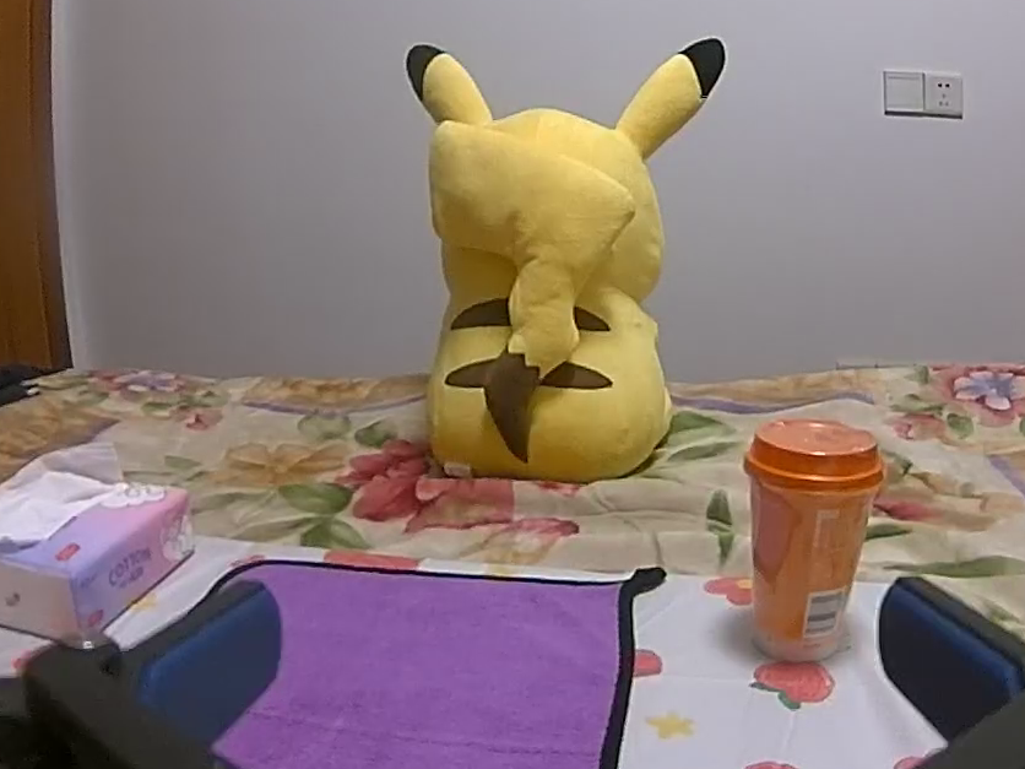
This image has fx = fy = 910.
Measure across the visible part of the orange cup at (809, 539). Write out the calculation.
Actual size ≈ 6.6 cm
Edges: (752, 539), (863, 539)
Size in pixels = 863 - 752 = 111 px
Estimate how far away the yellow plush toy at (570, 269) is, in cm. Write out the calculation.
Actual size ≈ 35.9 cm
Edges: (567, 113), (575, 481)
Size in pixels = √((575 - 567)² + (481 - 113)²) = 368 px
Depth = focal length · actual size / size in pixels = 910 · 35.9 / 368 = 88.8 cm
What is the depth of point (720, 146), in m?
1.784
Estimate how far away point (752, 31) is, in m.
1.720
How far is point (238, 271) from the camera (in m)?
1.940
